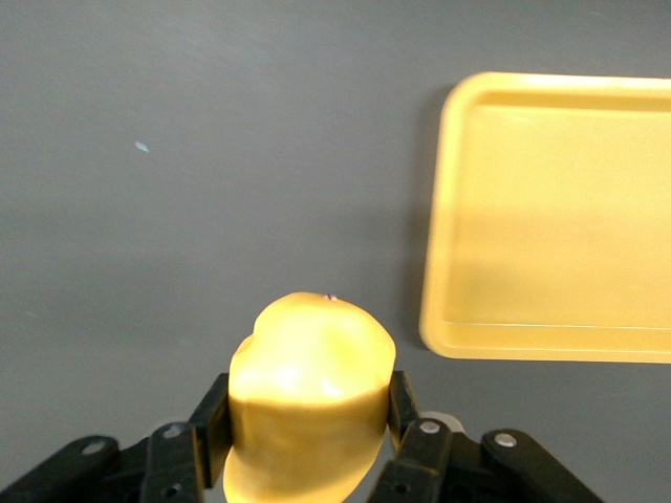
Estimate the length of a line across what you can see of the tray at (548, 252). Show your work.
Physical span: about 26.3 cm
Edge pixels: (545, 360), (551, 76)
Span in pixels = sqrt((551 - 545)^2 + (360 - 76)^2) = 284 px
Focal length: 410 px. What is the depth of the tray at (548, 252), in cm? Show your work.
Depth = focal length * physical span / span in pixels = 410 * 26.3 / 284 = 38.0 cm
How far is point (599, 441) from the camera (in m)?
0.466
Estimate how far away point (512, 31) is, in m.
0.338
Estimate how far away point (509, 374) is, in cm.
43.9
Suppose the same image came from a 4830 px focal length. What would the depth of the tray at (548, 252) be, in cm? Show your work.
Depth = focal length * physical span / span in pixels = 4830 * 26.3 / 284 = 447.3 cm
